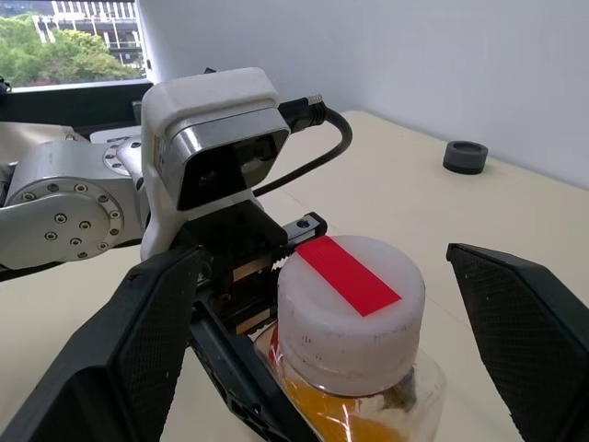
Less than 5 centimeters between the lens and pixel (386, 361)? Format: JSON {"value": false}
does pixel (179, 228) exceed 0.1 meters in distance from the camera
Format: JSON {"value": true}
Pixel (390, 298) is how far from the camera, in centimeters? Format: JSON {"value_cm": 9.2}
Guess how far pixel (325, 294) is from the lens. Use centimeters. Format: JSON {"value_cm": 9.2}
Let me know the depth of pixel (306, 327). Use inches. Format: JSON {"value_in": 3.4}
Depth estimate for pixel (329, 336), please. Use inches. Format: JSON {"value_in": 3.3}
